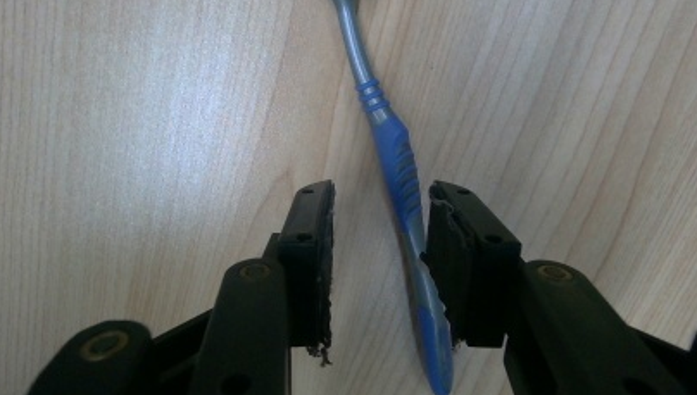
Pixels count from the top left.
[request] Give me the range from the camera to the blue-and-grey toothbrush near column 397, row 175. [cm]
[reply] 12.1
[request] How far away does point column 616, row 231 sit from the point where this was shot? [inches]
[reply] 5.7
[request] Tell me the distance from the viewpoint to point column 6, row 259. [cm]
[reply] 13.4
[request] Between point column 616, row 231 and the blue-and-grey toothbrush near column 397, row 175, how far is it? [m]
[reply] 0.093
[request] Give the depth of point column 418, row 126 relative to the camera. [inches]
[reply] 5.1
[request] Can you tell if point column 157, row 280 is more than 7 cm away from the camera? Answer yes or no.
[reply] yes
